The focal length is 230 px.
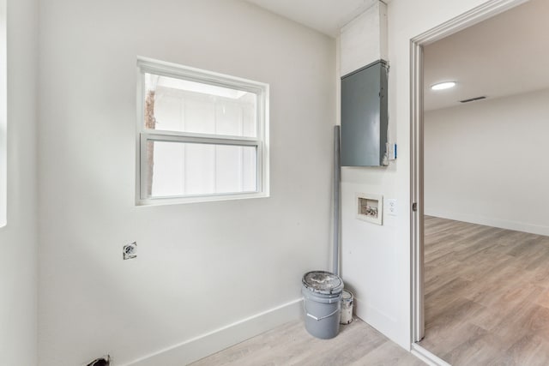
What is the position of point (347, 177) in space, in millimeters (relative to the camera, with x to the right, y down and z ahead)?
(693, -49, 2178)

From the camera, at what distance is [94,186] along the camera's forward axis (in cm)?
130

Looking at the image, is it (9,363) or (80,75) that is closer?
(9,363)

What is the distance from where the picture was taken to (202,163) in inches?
67.6

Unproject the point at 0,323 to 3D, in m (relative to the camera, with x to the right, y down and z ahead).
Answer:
(-0.88, 0.45, 0.74)

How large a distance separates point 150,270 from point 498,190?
6.30 m

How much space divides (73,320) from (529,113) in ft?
22.4

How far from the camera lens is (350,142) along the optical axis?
1.99m

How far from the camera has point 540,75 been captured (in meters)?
3.36

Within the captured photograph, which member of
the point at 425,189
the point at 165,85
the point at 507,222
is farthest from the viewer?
the point at 425,189

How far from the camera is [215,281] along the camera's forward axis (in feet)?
5.50

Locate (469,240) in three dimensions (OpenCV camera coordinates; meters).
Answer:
(3.40, 1.00, 4.02)

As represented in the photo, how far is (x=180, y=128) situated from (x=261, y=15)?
1.11m

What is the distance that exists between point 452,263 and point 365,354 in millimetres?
2280

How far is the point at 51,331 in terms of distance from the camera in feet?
4.01

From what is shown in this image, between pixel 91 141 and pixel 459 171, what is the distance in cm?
664

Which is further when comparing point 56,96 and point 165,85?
point 165,85

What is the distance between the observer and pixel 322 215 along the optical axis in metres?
2.19

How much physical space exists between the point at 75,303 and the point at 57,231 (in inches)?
16.5

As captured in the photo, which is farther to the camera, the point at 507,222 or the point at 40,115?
the point at 507,222

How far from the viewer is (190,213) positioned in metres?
1.57

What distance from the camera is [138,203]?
1.48m

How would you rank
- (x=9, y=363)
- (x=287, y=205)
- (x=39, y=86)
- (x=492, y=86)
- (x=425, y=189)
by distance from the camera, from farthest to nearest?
1. (x=425, y=189)
2. (x=492, y=86)
3. (x=287, y=205)
4. (x=39, y=86)
5. (x=9, y=363)
